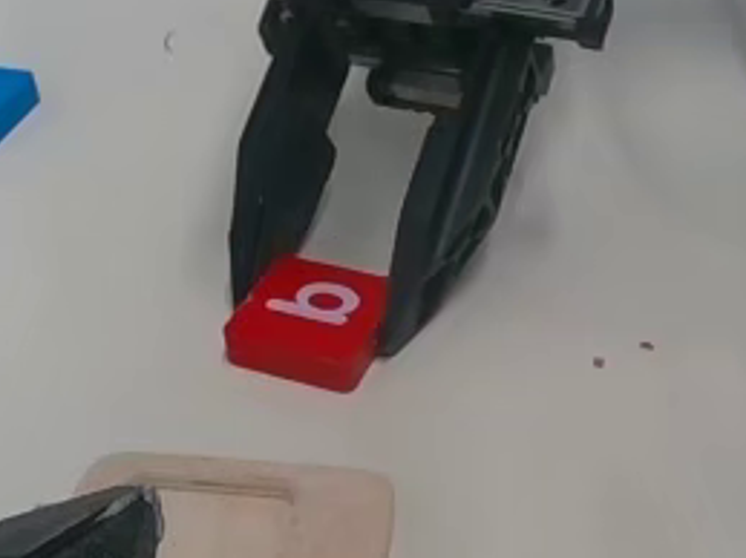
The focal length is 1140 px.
How much is the width of the red block at (312, 314)?
1. 3.2 cm
2. 6.5 cm
3. 27.5 cm
4. 13.4 cm
Answer:
1
depth of the red block at (312, 314)
1. 24.5 cm
2. 105.4 cm
3. 50.8 cm
Answer:
1
